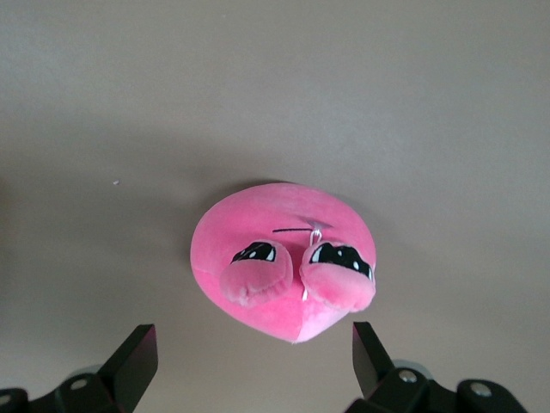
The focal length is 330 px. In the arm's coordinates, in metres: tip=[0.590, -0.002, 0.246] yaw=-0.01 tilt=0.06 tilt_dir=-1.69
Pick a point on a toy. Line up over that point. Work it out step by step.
Toy: at (284, 258)
Going straight down, the gripper lands at: (260, 285)
Gap right in the image ≈ 0.016 m
Gap up in the image ≈ 0.010 m
Image right, in the arm's axes = (cos(yaw), sin(yaw)) = (cos(-0.01), sin(-0.01)) = (1.000, -0.010)
Image up, in the arm's axes = (-sin(yaw), cos(yaw)) = (0.010, 1.000)
Move = gap right * image right + gap up * image up = 0.016 * (1.000, -0.010) + 0.010 * (0.010, 1.000) = (0.016, 0.010) m
New position = tip + move = (0.590, -0.002) + (0.016, 0.010) = (0.606, 0.008) m
Length of the move = sqrt(0.016^2 + 0.010^2) = 0.019 m
Lined up to begin with (within 0.02 m)? 0.019 < 0.02, so yes
